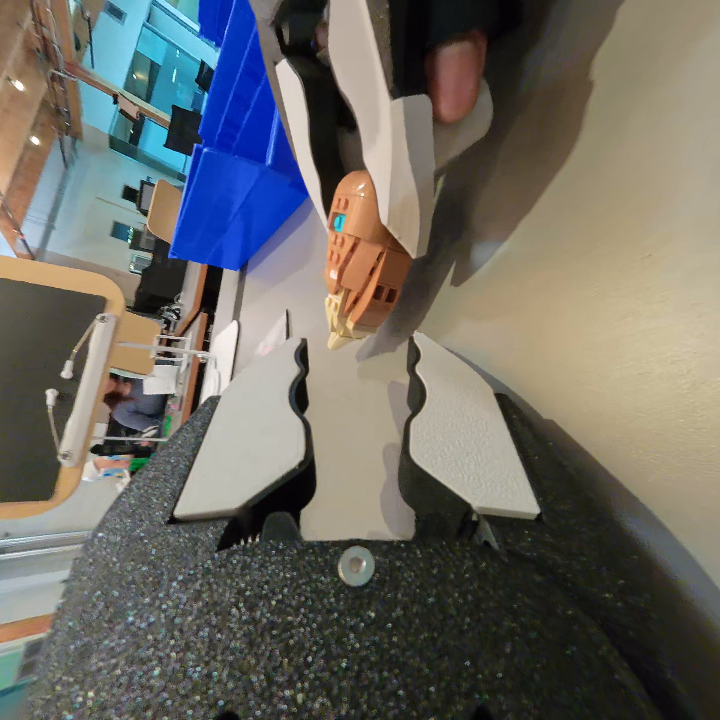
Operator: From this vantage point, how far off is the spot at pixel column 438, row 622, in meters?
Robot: Around 0.044 m.
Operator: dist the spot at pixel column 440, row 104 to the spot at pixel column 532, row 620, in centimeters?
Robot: Just about 14.0 cm.
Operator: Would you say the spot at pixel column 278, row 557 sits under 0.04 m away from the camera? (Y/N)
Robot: N
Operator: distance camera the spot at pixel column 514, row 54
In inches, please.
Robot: Approximately 5.7 in.
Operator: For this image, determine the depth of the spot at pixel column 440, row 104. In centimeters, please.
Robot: I'd estimate 10.5 cm.
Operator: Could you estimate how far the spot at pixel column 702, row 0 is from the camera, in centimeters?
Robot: 9.2 cm.
